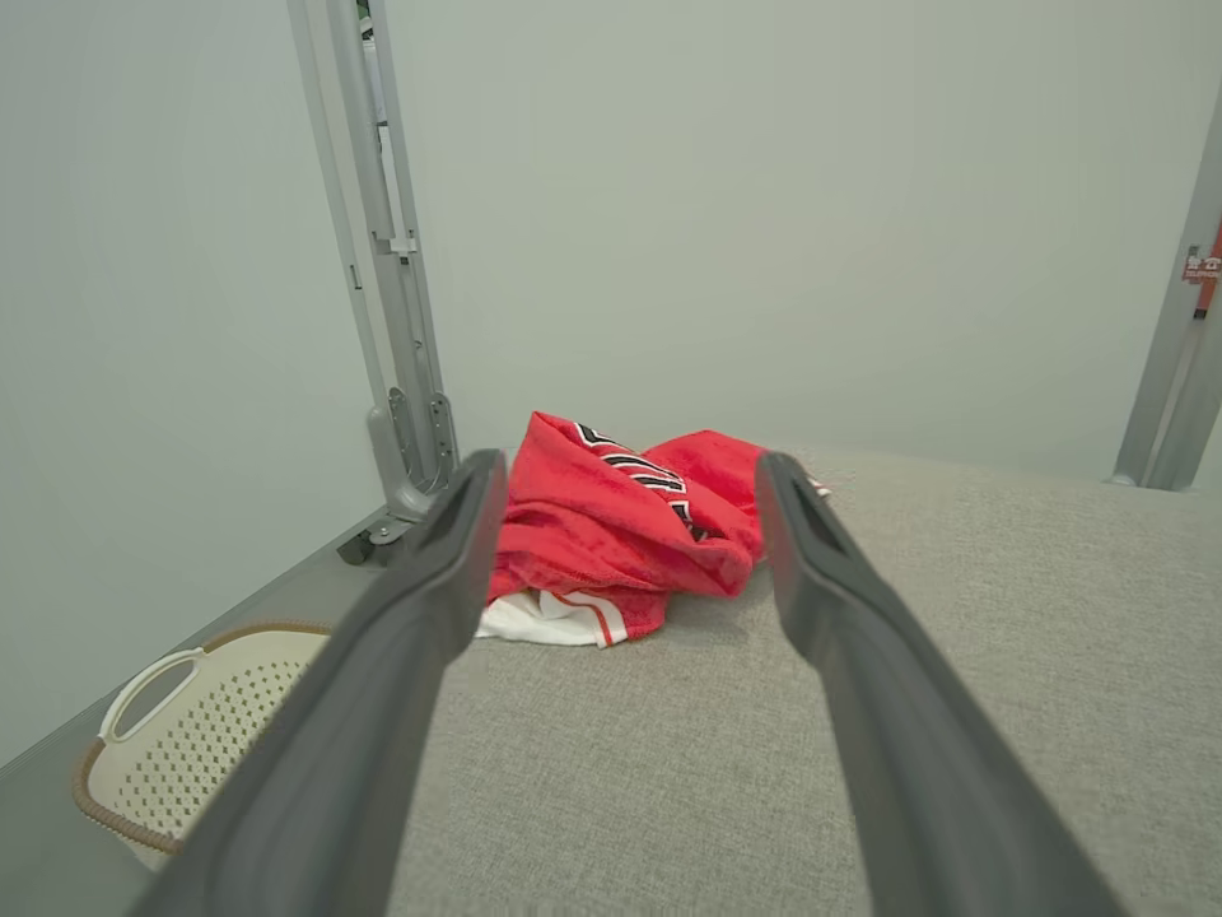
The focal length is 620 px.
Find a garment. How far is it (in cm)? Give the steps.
Location: (624, 527)
Opposite edges: (616, 643), (636, 452)
Size in the image = √((636 − 616)² + (643 − 452)²) = 192 px
Actual size ≈ 10.7 cm
Distance from the camera = focal length × actual size / size in the image = 620 × 10.7 / 192 = 34.6 cm
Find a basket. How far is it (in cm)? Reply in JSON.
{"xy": [205, 739], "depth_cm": 64.2}
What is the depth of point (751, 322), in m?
0.813
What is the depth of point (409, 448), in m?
1.055
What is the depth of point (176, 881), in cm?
4.7
